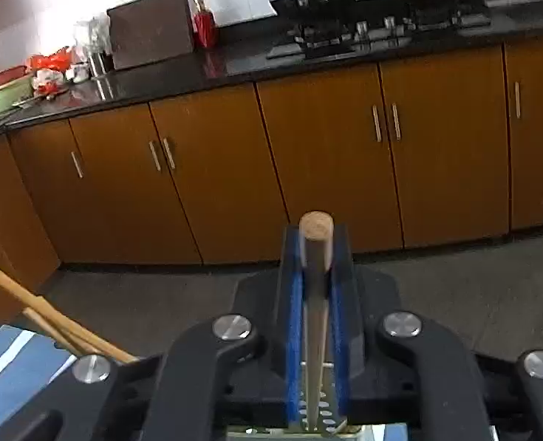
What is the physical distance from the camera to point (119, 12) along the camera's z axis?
6.007ft

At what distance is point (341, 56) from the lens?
124.1 centimetres

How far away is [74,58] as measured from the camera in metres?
1.98

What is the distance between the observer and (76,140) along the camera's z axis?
1.61 metres

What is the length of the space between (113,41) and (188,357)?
83.80 inches

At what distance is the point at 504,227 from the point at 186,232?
115.9 centimetres

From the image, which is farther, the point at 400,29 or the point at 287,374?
the point at 400,29

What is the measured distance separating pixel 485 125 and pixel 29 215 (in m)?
1.84

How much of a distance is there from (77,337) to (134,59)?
190.4 centimetres

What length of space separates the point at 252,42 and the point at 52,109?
86.5 cm

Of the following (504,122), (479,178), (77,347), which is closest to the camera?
(77,347)

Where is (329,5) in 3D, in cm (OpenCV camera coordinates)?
(18.0, -68.5, 133.0)

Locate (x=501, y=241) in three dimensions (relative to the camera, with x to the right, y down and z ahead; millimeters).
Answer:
(821, 104, 1492)

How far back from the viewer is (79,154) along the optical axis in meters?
1.64

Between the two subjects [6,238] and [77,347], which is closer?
[77,347]

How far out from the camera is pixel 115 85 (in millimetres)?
1704

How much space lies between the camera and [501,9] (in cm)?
132.0

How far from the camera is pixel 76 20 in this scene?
1843 mm

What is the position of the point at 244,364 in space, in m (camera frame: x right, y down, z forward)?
(-0.005, 0.026, 0.078)

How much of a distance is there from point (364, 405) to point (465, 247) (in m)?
1.61

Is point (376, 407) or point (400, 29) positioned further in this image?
point (400, 29)

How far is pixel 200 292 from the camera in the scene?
5.648 ft

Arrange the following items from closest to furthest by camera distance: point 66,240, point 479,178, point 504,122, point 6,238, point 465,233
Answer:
point 504,122, point 479,178, point 465,233, point 6,238, point 66,240
